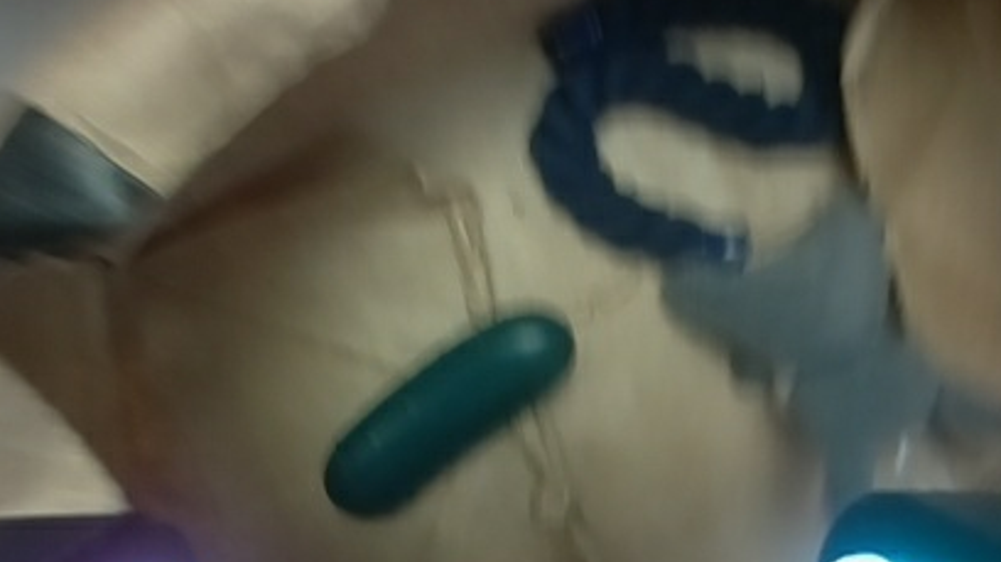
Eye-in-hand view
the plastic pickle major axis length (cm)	7.2
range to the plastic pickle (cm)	19.4
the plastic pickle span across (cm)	2.3
